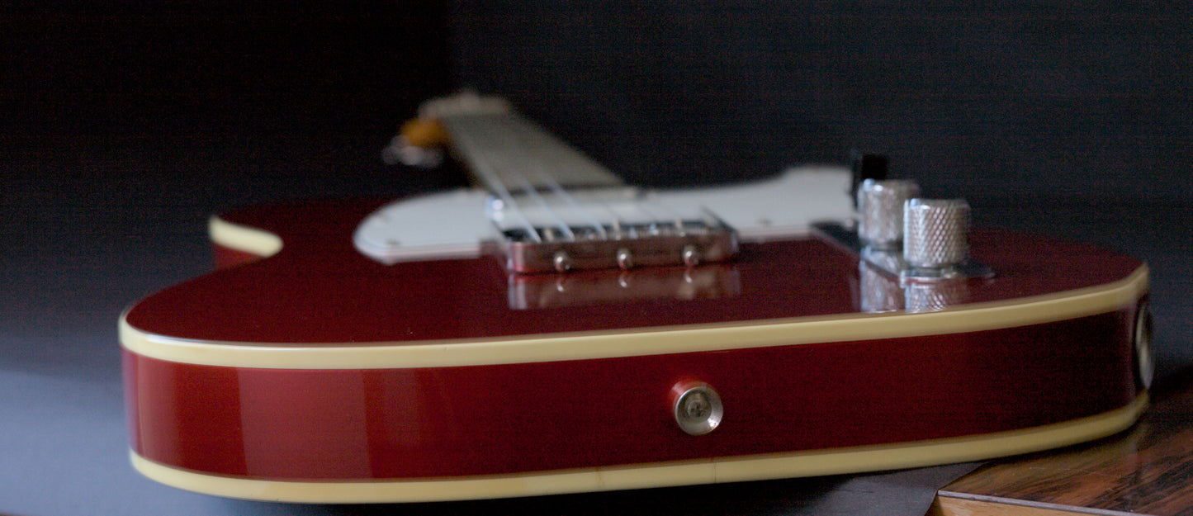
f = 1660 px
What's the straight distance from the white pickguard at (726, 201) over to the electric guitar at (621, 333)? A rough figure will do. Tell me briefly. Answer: About 26 cm apart.
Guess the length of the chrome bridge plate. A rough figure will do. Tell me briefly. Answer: About 8 cm.
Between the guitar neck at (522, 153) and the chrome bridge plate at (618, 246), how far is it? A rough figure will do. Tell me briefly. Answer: Somewhere around 28 cm.
